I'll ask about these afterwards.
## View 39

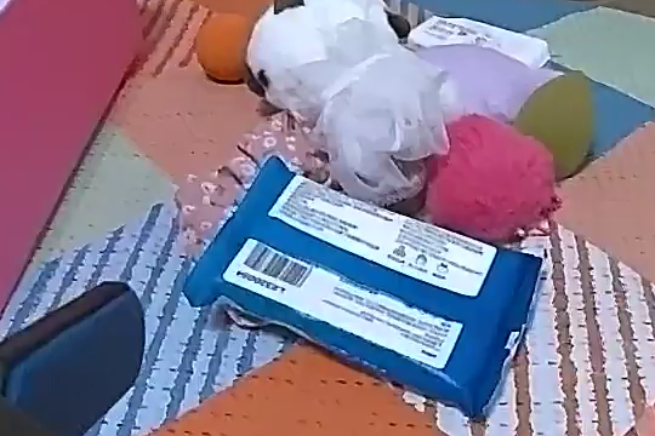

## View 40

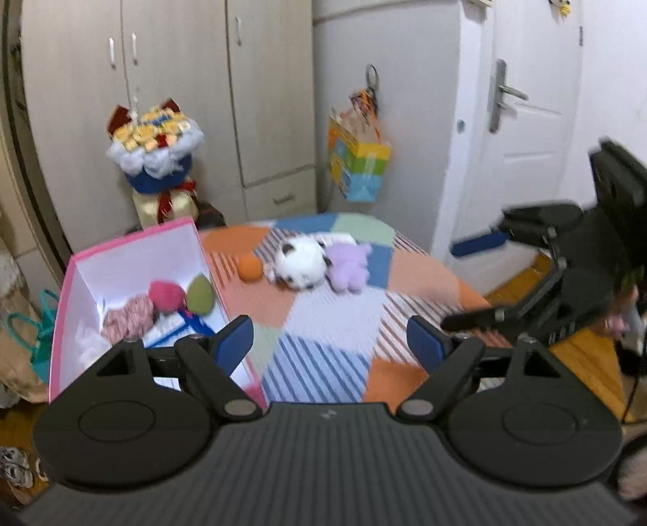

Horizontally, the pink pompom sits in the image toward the left.
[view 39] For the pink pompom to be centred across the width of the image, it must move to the left.
